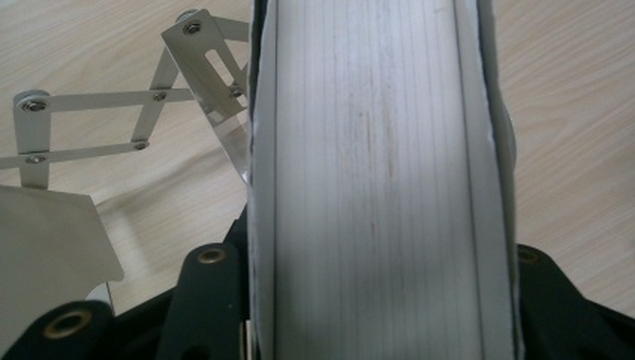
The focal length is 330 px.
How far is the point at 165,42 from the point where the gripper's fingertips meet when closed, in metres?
0.11

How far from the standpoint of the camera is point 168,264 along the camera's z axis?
0.28 meters

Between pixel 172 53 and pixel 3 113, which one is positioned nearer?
pixel 172 53

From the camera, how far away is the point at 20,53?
303 mm

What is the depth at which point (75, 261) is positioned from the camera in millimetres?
217

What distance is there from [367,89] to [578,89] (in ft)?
1.13

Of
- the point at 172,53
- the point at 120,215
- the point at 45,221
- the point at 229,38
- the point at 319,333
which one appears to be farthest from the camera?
the point at 120,215

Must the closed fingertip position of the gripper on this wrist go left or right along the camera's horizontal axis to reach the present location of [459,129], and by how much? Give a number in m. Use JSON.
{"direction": "right", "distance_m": 0.018}

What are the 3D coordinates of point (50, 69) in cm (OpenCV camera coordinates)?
(-25.0, -10.3, 30.1)

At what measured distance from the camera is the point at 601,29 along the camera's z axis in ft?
1.03

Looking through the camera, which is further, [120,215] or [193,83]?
[120,215]

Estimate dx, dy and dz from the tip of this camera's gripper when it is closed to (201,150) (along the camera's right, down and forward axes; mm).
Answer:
(-115, -34, 180)

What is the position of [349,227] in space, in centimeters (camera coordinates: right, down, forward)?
(0.6, 0.9, 6.5)

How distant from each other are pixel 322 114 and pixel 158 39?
307 millimetres

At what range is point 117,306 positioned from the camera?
27.7cm

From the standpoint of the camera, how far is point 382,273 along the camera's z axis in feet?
0.21

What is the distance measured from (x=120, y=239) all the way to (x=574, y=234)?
40.4 cm

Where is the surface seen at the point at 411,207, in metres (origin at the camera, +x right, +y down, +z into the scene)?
(0.018, 0.005, 0.064)

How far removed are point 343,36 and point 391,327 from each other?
2.36 inches

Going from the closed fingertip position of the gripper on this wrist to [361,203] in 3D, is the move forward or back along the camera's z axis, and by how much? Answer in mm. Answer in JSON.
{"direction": "back", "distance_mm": 49}

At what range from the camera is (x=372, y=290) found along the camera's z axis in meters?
0.06

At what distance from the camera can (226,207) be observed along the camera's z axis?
0.29 metres

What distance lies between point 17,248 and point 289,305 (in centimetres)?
20.3

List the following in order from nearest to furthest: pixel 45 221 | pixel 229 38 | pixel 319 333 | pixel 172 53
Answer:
1. pixel 319 333
2. pixel 172 53
3. pixel 229 38
4. pixel 45 221

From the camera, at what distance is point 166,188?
0.29 meters

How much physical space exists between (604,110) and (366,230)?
363 millimetres

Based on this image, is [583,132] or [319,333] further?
[583,132]
